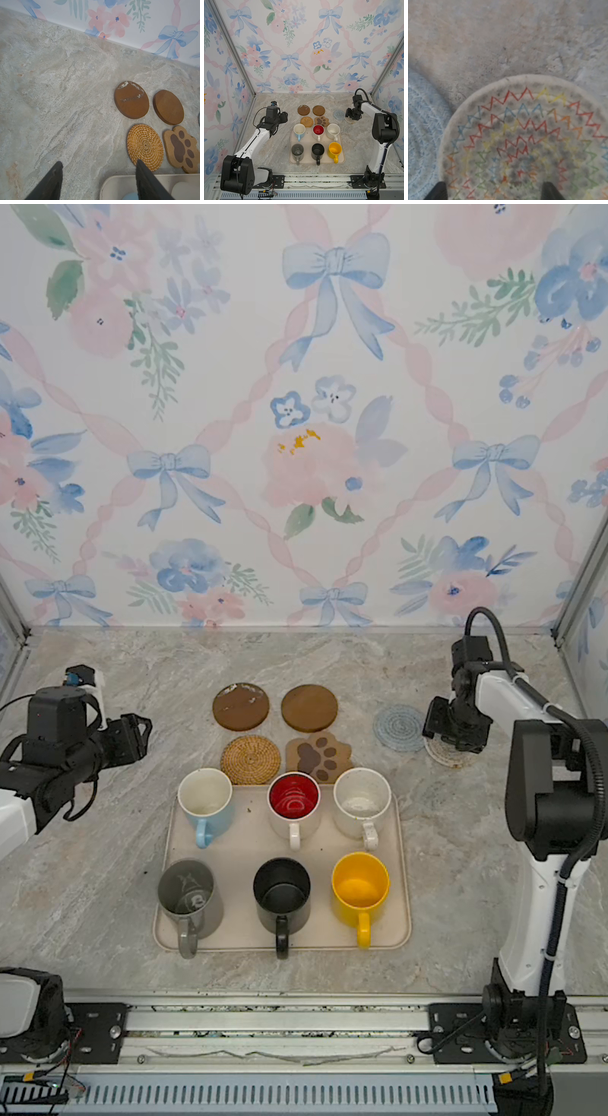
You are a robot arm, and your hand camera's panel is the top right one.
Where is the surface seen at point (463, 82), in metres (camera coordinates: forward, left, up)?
(0.096, 0.027, 0.010)

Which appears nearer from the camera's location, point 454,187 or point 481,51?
point 481,51

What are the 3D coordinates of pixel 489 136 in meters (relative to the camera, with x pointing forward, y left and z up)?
(0.101, 0.012, -0.021)

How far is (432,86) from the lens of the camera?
0.316 feet

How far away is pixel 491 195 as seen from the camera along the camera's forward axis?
11.4cm

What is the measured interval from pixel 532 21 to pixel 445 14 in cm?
4.7

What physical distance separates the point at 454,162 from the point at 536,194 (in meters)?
0.057

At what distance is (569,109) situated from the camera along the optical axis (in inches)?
3.66

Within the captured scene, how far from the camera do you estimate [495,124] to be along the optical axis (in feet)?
0.322

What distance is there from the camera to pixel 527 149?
0.101 m

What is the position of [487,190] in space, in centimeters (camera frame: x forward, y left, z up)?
(11.4, 1.4, -5.8)

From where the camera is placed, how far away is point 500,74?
0.094 meters

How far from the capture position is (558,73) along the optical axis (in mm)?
91

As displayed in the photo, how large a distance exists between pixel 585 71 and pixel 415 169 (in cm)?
11.9

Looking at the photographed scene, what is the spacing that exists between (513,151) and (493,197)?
3.8 centimetres

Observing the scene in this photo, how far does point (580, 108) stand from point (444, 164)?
89 millimetres

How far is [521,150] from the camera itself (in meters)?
0.102

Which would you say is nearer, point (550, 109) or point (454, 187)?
point (550, 109)

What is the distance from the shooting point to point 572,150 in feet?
0.330

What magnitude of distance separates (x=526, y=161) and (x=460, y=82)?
2.38 inches
